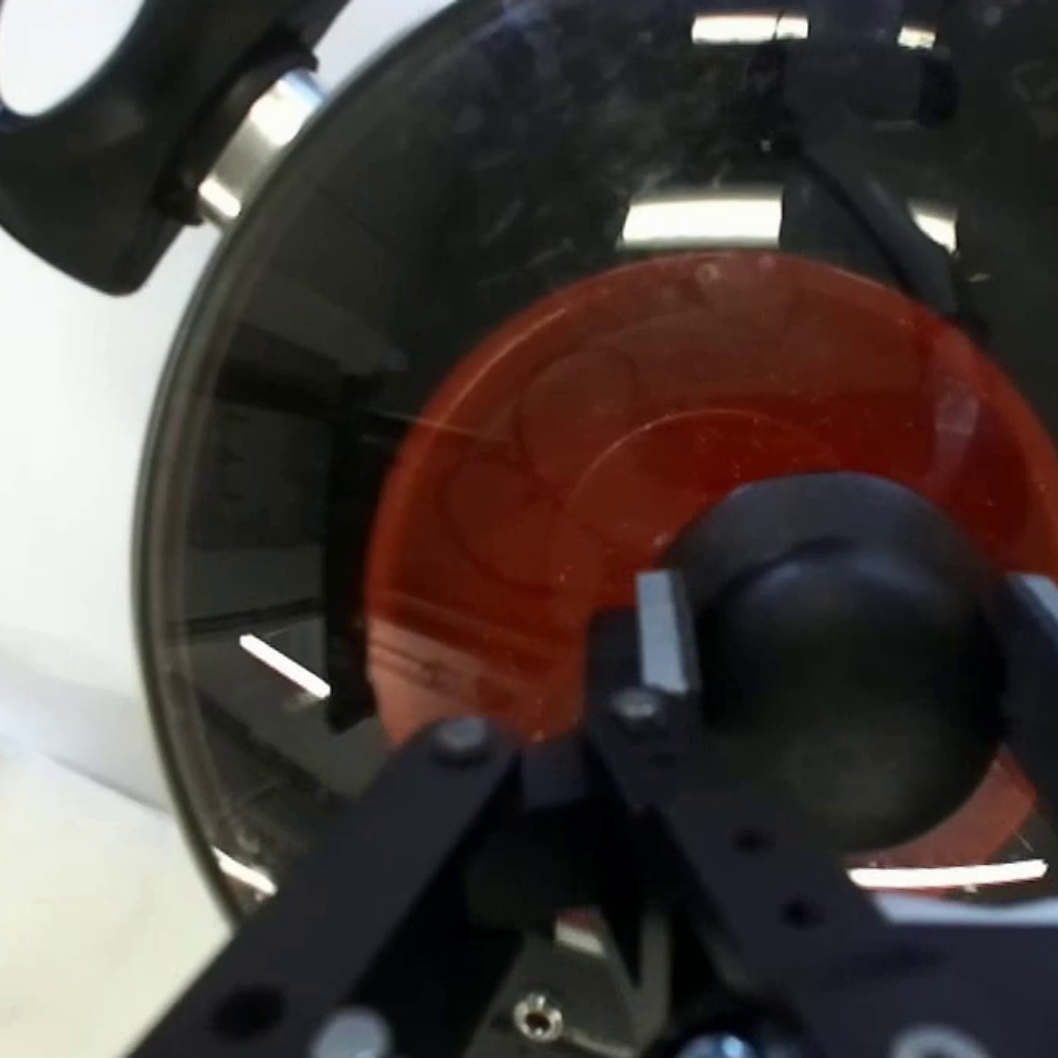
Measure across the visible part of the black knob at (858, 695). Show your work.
Real span ≈ 5.4 cm
Endpoints: (810, 474), (891, 847)
Span in the image = √((891 - 810)² + (847 - 474)²) = 382 px
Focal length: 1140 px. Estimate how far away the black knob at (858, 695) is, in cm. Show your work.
Distance from the camera = focal length · real span / span in the image = 1140 · 5.4 / 382 = 16.1 cm
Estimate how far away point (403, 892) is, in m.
0.095
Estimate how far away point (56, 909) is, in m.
0.308
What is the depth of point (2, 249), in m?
0.312
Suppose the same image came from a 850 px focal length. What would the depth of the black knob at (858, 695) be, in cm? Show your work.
Distance from the camera = focal length · real span / span in the image = 850 · 5.4 / 382 = 12.0 cm
